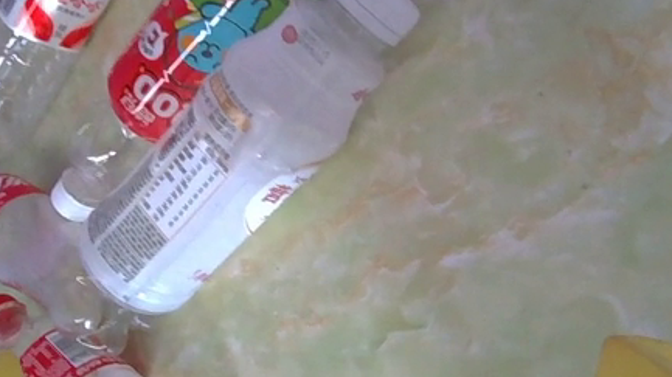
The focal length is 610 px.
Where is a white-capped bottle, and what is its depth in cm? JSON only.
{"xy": [273, 112], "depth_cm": 25.2}
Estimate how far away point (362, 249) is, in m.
0.286
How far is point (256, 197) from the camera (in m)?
0.276
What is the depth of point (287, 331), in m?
0.303
